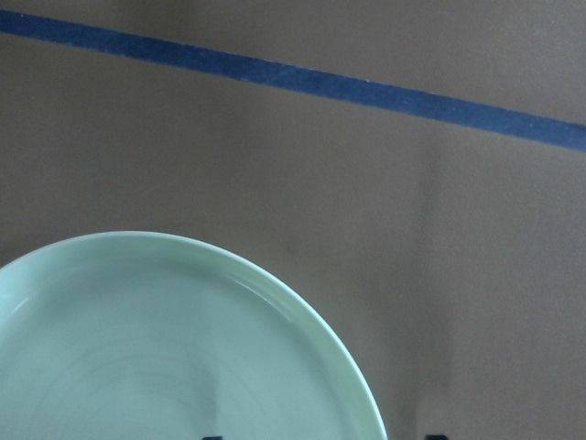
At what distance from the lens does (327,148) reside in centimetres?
17.1

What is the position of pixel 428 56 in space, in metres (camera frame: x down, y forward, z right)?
(-0.066, 0.170, 0.054)

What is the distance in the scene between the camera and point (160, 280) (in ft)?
0.555

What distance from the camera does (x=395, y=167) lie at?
0.554 ft

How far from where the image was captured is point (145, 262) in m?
0.168

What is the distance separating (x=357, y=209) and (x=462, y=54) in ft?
0.244

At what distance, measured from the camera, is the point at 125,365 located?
0.170 metres

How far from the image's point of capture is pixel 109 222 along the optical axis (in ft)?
0.580

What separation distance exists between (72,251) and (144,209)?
3.1 centimetres

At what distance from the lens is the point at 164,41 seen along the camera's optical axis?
17.9 centimetres

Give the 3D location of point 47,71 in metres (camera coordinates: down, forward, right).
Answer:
(-0.064, 0.182, -0.106)

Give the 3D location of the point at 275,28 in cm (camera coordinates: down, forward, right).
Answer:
(-8.0, 17.5, -0.7)

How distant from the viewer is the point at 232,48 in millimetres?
176

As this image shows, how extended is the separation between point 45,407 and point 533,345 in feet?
0.641

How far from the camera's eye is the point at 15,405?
17.2cm

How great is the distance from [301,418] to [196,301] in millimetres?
61

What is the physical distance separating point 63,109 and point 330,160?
0.380 feet
